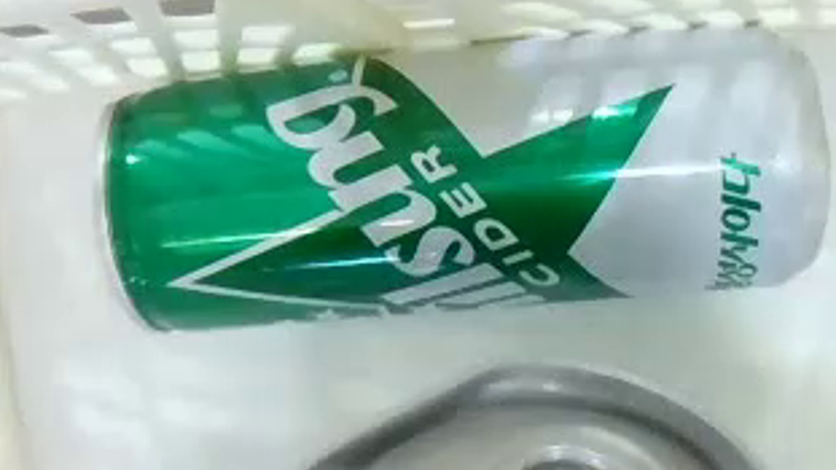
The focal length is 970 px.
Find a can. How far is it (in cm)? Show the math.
Location: (509, 175)
Endpoints: (103, 212), (826, 147)
Size in the image = √((826 − 103)² + (212 − 147)²) = 726 px
Physical size ≈ 13.5 cm
Distance from the camera = focal length × physical size / size in the image = 970 × 13.5 / 726 = 18.0 cm
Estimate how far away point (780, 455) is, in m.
0.229
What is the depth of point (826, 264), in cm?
21.7
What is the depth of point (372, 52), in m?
0.170
